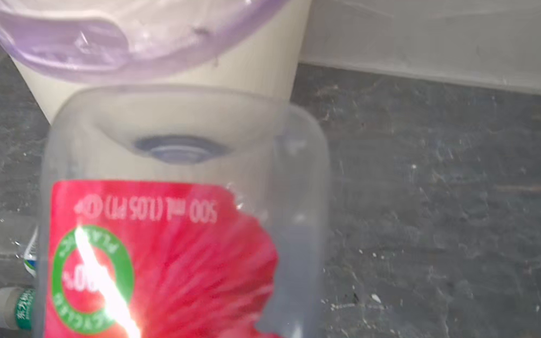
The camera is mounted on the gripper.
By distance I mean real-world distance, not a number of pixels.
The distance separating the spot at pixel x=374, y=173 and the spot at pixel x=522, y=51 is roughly 10.2 inches.
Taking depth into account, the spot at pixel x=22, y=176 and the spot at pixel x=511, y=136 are 25.0 inches apart.
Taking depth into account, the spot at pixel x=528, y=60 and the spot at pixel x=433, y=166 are 8.1 inches apart.
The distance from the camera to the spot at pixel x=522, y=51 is 23.7 inches.
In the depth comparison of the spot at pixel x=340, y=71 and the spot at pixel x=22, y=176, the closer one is the spot at pixel x=22, y=176.
